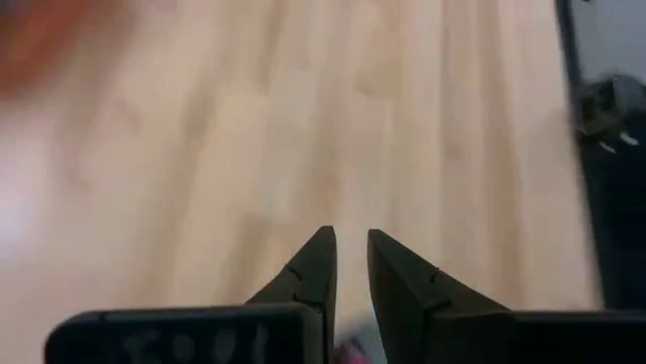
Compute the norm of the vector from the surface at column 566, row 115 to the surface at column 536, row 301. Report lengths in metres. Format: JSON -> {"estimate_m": 0.192}
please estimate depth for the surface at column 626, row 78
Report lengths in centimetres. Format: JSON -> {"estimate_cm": 28.8}
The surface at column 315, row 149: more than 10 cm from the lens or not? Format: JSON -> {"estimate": true}
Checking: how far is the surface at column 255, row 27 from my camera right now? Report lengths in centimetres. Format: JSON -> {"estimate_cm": 33.9}
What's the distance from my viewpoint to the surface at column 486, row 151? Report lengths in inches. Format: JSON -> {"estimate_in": 12.4}
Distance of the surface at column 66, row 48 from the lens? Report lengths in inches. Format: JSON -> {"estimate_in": 12.4}
